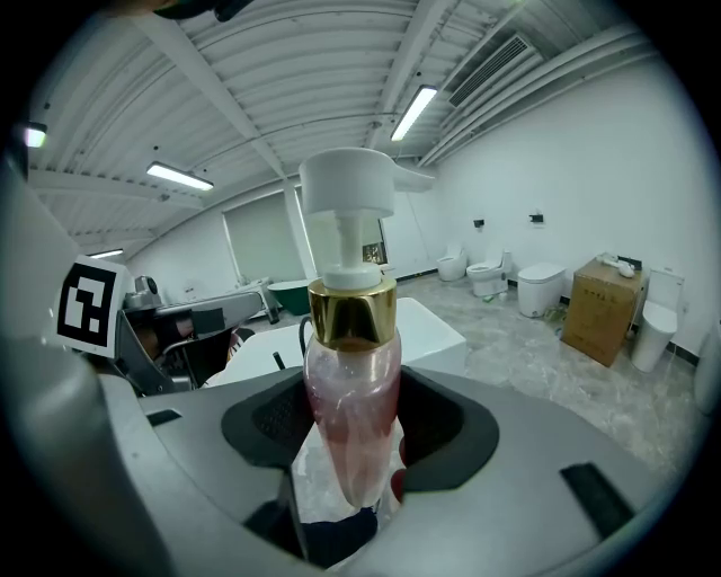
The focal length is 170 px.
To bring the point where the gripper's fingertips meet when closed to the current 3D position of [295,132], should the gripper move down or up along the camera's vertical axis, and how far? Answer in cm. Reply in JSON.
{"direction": "up", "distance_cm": 216.9}

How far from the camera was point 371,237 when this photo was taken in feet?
11.436

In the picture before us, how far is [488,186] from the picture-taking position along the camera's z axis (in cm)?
208.2

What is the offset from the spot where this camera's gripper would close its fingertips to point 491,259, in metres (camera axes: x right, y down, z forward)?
(1.926, -0.435, 2.044)

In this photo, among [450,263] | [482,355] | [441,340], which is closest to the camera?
[441,340]

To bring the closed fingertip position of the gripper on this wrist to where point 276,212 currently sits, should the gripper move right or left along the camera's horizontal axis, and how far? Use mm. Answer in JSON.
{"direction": "left", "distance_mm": 1725}

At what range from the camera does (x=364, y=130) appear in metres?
2.114

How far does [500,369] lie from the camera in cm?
101.3

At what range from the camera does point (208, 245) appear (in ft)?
9.535

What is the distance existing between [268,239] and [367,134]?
2698mm

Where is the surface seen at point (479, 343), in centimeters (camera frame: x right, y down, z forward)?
(108.7, 53.4, 135.2)

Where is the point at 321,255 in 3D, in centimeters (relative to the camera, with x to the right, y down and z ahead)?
(-83.2, -62.5, 342.1)

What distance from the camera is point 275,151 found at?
6.802ft

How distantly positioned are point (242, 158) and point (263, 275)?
225.4cm

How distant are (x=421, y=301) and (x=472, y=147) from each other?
2700 mm

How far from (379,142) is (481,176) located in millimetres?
1846

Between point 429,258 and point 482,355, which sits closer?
point 482,355

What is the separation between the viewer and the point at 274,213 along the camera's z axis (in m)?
3.085

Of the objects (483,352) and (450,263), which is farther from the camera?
(450,263)

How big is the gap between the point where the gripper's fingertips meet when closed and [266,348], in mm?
1231

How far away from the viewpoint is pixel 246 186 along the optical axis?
258.9 cm

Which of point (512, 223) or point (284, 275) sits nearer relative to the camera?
point (512, 223)

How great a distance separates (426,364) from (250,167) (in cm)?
355.2

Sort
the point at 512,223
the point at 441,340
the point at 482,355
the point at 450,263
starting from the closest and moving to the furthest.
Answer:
1. the point at 441,340
2. the point at 482,355
3. the point at 512,223
4. the point at 450,263

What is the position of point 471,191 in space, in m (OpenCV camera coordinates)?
(1.914, -1.655, 2.453)

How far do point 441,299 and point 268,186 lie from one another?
3.787 meters

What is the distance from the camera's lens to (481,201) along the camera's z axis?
2.326 metres
